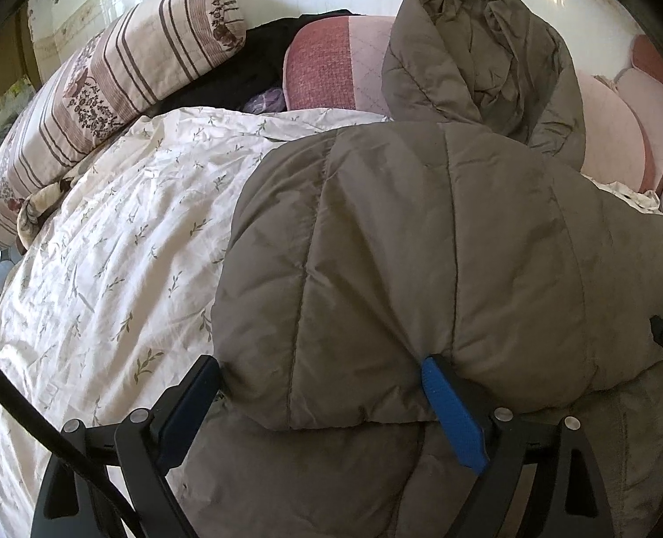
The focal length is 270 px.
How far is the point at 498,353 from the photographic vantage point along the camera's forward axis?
8.7cm

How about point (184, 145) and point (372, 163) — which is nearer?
point (372, 163)

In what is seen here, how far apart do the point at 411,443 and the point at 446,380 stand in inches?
1.27

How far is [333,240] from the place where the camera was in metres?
0.119

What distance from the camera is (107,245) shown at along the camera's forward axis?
8.69 inches

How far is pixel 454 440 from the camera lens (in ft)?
0.225

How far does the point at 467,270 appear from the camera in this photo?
0.335ft

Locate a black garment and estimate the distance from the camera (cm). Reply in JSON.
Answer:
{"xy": [253, 62], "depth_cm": 34.0}

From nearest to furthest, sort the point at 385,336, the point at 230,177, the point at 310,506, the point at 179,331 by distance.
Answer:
the point at 310,506 → the point at 385,336 → the point at 179,331 → the point at 230,177

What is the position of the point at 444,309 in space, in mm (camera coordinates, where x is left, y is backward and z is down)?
(-45, -101, 15)

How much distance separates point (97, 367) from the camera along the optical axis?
127 millimetres

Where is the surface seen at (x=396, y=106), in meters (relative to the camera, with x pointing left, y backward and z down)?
(-0.066, -0.233, -0.163)

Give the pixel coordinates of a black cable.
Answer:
[6, 391]

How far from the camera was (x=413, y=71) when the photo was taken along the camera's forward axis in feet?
0.666

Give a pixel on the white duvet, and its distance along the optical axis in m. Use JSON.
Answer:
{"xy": [124, 252], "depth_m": 0.207}

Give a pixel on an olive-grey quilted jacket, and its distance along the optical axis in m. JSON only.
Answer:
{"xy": [412, 252], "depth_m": 0.112}

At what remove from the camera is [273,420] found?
93 mm

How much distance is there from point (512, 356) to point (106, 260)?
0.323m

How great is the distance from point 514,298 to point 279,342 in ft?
0.316

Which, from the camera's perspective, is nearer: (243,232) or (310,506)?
(310,506)

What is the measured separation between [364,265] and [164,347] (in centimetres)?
13.5
